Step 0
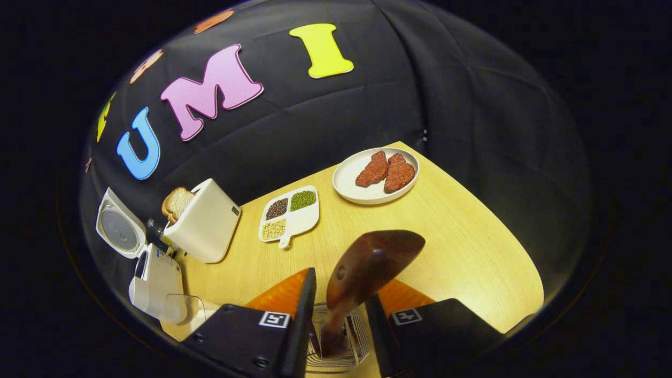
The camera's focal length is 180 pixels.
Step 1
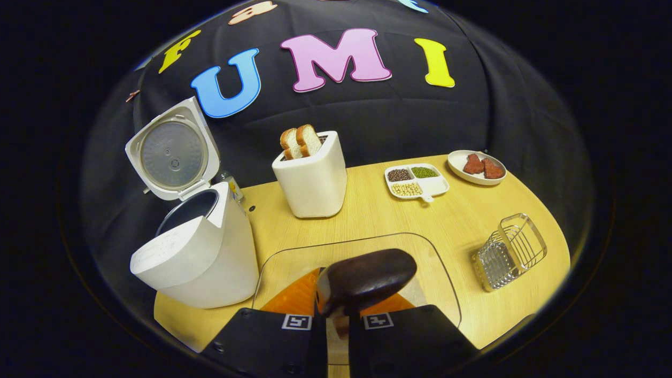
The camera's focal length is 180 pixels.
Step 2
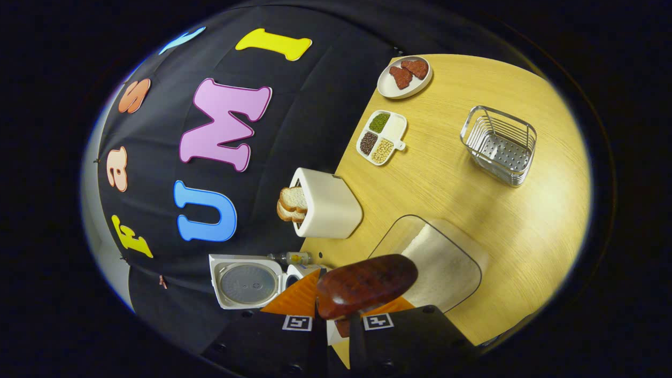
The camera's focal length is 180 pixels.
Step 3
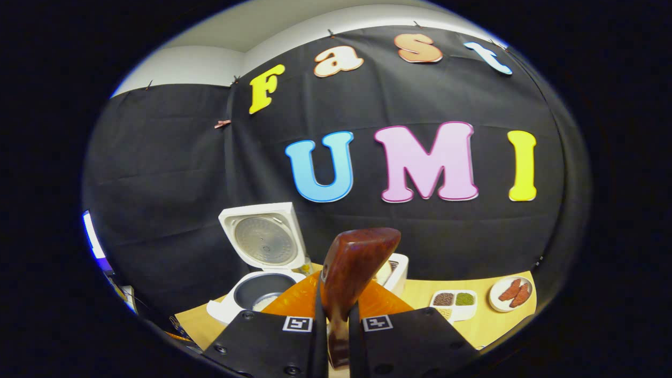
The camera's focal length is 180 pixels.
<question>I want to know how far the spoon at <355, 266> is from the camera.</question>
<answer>2.6 inches</answer>
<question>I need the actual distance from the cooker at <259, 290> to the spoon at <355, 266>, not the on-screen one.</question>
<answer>21.6 inches</answer>
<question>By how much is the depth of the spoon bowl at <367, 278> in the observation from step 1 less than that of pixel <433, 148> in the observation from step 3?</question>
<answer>17.3 inches</answer>
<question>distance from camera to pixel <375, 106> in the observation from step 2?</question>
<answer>18.8 inches</answer>
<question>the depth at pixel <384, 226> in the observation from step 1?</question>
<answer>12.7 inches</answer>
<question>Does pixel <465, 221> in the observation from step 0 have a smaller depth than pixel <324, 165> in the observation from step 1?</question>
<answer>Yes</answer>
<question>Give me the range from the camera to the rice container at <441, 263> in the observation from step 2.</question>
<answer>9.1 inches</answer>
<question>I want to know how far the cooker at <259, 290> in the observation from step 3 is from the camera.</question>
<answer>16.6 inches</answer>
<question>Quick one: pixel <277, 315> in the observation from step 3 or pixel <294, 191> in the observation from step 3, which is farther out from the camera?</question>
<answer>Pixel <294, 191> in the observation from step 3</answer>
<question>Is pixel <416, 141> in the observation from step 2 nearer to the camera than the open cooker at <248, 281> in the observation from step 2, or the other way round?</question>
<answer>Pixel <416, 141> in the observation from step 2</answer>
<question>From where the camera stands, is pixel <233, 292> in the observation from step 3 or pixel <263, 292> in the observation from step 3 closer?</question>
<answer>Pixel <233, 292> in the observation from step 3</answer>
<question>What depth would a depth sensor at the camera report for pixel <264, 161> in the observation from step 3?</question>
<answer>31.9 inches</answer>
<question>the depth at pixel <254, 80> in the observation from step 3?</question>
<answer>30.6 inches</answer>
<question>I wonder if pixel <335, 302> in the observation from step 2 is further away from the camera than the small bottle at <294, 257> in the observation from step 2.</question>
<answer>No</answer>
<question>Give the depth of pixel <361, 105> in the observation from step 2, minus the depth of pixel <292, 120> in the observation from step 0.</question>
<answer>4.5 inches</answer>
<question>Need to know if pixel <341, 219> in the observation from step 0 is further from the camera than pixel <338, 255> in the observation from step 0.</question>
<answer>Yes</answer>
